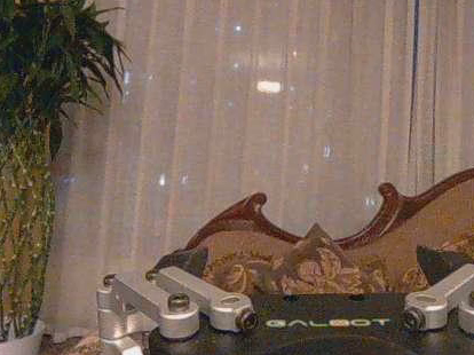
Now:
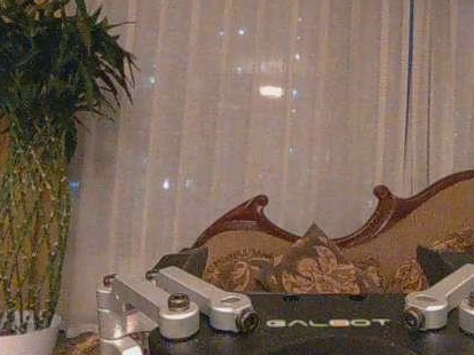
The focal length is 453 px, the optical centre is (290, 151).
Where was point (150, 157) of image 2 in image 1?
[142, 153]
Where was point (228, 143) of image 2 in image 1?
[224, 139]
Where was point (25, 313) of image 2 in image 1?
[5, 319]
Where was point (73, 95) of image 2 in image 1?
[58, 86]
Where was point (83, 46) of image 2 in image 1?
[67, 32]
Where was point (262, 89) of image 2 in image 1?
[260, 83]
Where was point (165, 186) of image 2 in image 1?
[158, 183]
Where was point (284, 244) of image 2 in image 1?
[284, 246]
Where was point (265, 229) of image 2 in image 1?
[263, 229]
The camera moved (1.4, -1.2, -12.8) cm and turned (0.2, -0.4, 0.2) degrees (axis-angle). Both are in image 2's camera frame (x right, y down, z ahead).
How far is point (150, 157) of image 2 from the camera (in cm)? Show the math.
Same point in image 1: (142, 153)
Lens distortion: small
Corrected for the turn = (142, 153) rotated by (-0.2, 0.4, -0.2) degrees = (145, 155)
Disparity in x = 145 - 150 = -5 px, too small to triangulate
Depth by eye ~ 263.9 cm
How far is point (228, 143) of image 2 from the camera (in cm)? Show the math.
Same point in image 1: (224, 139)
Lens distortion: small
Corrected for the turn = (224, 139) rotated by (-0.2, 0.4, -0.2) degrees = (227, 141)
Disparity in y = 141 - 143 = -2 px, too small to triangulate
Depth by eye ~ 267.3 cm
